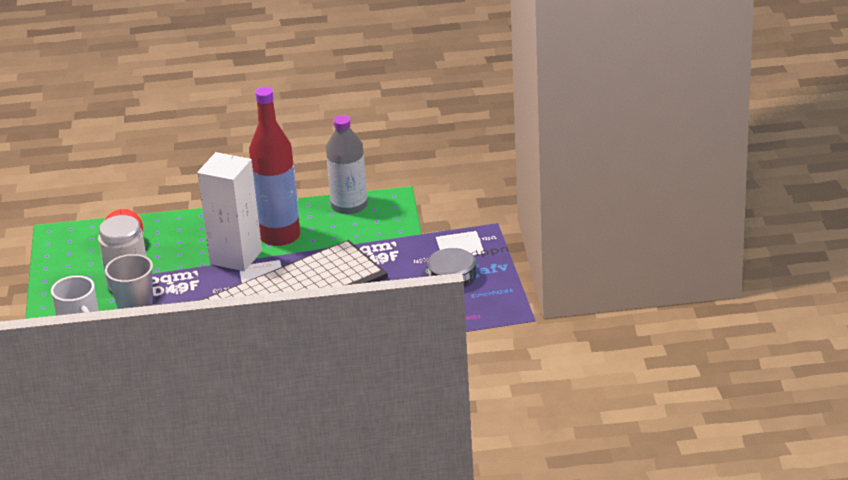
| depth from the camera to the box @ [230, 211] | 12 feet |
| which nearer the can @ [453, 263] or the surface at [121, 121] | the can @ [453, 263] |
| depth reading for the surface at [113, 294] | 12 feet |
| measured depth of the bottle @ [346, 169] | 12 feet |
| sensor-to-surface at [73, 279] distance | 12 feet |
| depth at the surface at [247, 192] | 12 feet |
